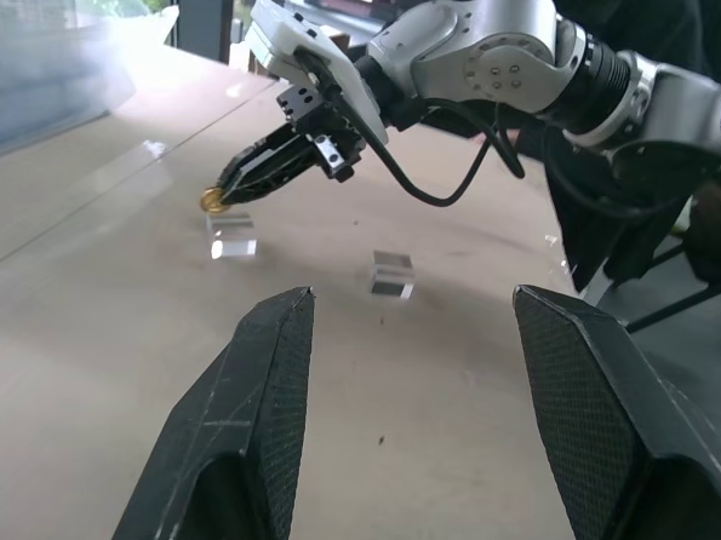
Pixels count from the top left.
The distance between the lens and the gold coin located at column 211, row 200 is 33.3 centimeters.
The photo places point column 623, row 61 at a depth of 29.6 centimeters.
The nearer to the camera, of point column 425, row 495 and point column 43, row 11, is point column 425, row 495.
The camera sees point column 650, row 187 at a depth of 33.5 centimeters.
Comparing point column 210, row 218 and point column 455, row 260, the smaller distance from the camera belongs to point column 210, row 218.
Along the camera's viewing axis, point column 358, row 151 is 29.5 centimeters out.
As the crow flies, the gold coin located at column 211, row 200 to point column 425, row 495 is 23.1 centimeters.
